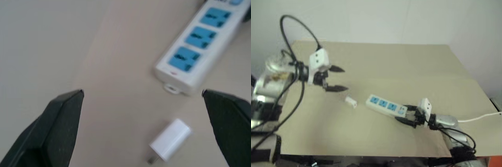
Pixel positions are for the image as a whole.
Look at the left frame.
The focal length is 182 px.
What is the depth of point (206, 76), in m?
0.254
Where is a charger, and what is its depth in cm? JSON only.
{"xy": [170, 140], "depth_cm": 19.3}
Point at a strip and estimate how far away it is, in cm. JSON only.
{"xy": [200, 36], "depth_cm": 25.3}
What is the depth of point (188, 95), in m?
0.251
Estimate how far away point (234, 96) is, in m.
0.081
